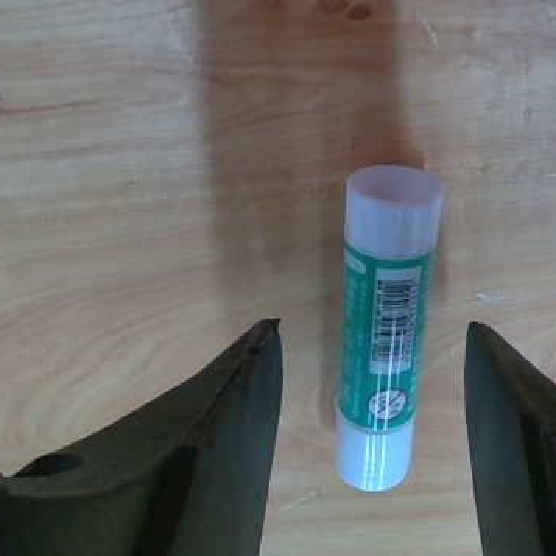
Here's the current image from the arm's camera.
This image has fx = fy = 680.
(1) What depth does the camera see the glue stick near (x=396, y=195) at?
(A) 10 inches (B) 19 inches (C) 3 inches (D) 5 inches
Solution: (D)
